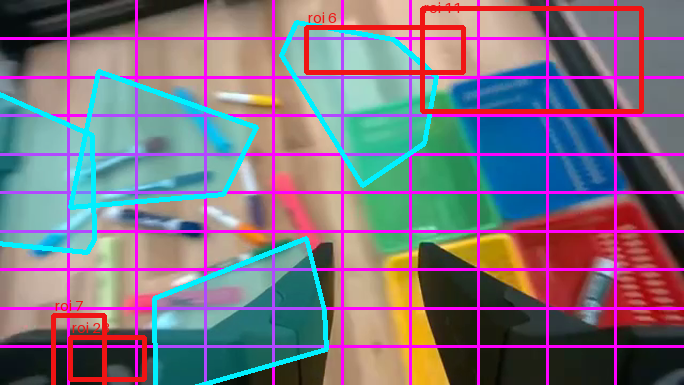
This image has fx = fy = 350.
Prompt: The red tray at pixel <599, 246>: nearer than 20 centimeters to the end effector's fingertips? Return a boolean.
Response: false

